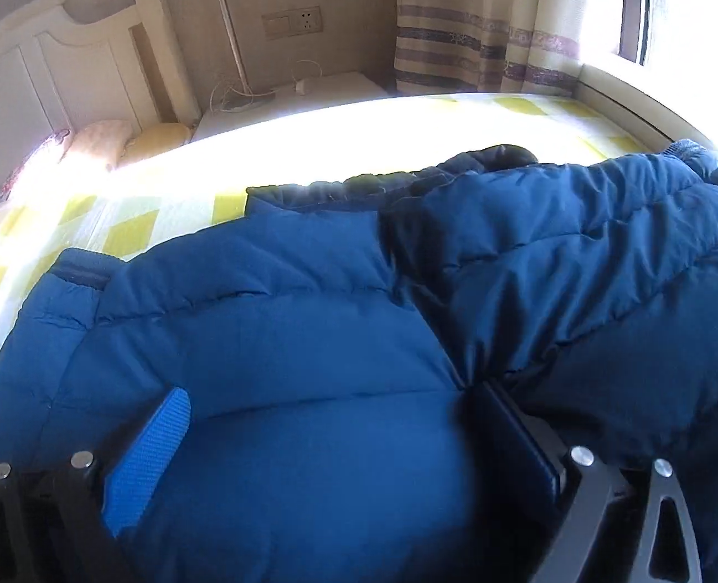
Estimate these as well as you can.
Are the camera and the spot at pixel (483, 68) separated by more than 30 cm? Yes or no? Yes.
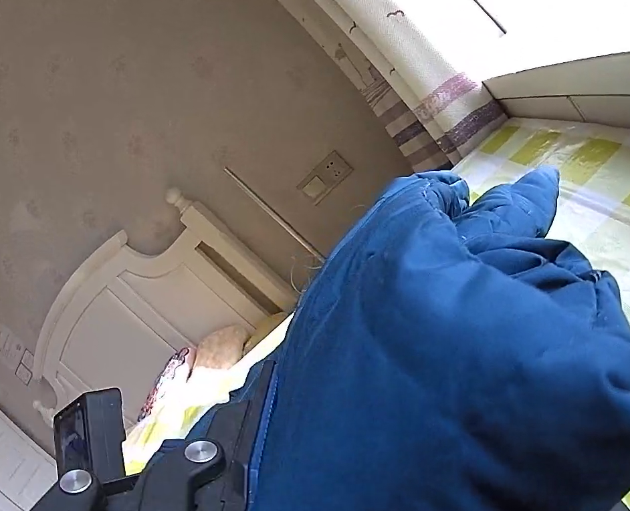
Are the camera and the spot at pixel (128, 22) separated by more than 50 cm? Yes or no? Yes.
